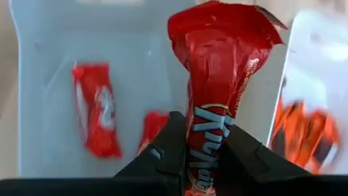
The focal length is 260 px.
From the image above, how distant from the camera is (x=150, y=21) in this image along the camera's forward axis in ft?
0.813

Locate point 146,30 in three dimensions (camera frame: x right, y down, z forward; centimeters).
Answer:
(-2.8, -7.0, 26.3)

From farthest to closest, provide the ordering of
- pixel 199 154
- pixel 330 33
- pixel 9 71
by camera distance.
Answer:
pixel 330 33
pixel 9 71
pixel 199 154

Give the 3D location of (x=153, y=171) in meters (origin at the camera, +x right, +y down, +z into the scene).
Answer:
(-0.005, 0.017, 0.062)

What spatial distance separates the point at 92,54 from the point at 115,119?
68 millimetres

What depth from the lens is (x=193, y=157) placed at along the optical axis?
0.082 meters

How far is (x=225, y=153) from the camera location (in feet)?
0.259

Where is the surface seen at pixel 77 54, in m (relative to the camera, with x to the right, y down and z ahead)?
(-0.092, -0.042, 0.245)

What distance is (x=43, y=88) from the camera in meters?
0.229

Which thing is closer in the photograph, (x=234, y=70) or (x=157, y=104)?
(x=234, y=70)

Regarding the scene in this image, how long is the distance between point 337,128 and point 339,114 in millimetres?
18

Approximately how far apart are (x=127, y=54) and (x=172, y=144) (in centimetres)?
19.8

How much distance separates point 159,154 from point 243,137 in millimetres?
29

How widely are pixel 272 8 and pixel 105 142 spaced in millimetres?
279

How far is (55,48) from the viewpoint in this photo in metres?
0.239

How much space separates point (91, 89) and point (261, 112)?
0.493 ft

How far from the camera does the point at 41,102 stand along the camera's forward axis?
0.226 metres

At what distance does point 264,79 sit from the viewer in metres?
0.245

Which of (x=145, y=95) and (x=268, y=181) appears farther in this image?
(x=145, y=95)

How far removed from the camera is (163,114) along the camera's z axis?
10.02 inches

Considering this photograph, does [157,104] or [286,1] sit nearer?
[157,104]

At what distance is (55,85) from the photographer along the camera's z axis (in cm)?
23.3

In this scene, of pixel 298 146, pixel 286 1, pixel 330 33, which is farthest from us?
pixel 286 1
